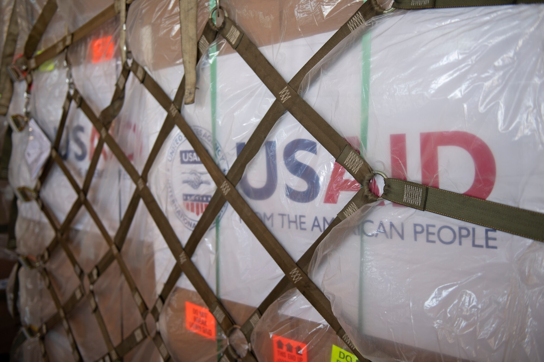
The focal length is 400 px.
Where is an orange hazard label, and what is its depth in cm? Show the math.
Pixel: (199, 320)
Opposite edges: (185, 302), (215, 337)
Size in pixels = √((215 - 185)² + (337 - 302)²) = 46 px
Real size ≈ 12.2 cm
Distance = focal length · real size / size in pixels = 400 · 12.2 / 46 = 106.1 cm
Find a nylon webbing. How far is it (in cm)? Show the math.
Pixel: (299, 103)
Opposite edges: (224, 21), (367, 181)
Size in pixels = √((367 - 224)² + (181 - 21)²) = 215 px
Real size ≈ 43.4 cm
Distance = focal length · real size / size in pixels = 400 · 43.4 / 215 = 80.7 cm
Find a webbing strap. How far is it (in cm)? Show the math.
Pixel: (238, 175)
Opposite edges: (156, 316), (368, 1)
Size in pixels = √((368 - 156)² + (316 - 1)²) = 380 px
Real size ≈ 85.1 cm
Distance = focal length · real size / size in pixels = 400 · 85.1 / 380 = 89.6 cm
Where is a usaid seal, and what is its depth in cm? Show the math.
Pixel: (191, 178)
Opposite edges: (189, 229), (194, 126)
Size in pixels = √((194 - 189)² + (229 - 126)²) = 103 px
Real size ≈ 26.8 cm
Distance = focal length · real size / size in pixels = 400 · 26.8 / 103 = 104.1 cm
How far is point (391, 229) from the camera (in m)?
0.752
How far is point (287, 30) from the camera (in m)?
0.851
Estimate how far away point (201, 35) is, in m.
0.975
